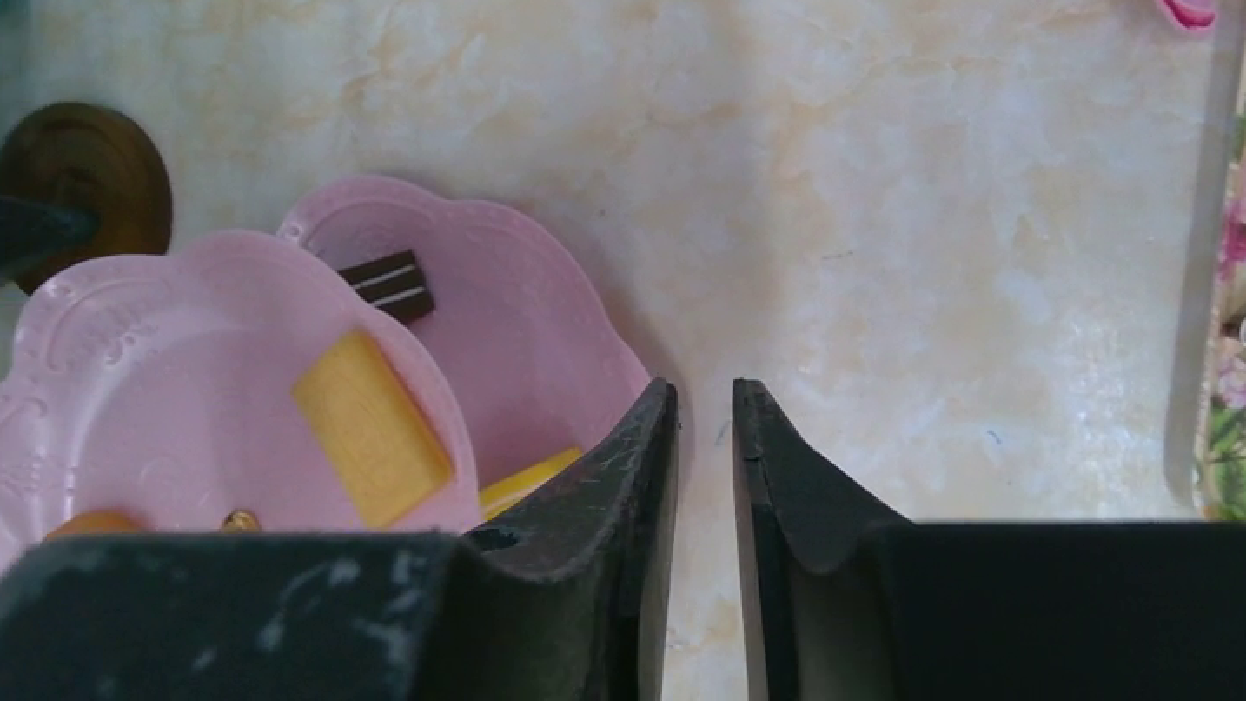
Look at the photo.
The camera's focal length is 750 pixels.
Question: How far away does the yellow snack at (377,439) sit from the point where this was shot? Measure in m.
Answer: Roughly 0.231 m.

